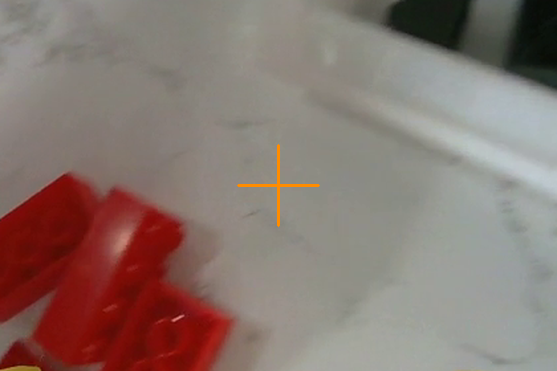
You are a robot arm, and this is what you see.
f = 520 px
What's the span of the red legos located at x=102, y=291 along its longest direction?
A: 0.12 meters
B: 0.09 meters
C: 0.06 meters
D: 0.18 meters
C: 0.06 meters
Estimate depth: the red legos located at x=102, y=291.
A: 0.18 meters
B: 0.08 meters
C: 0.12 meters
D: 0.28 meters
A: 0.18 meters
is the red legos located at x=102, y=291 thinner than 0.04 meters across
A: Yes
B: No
A: Yes
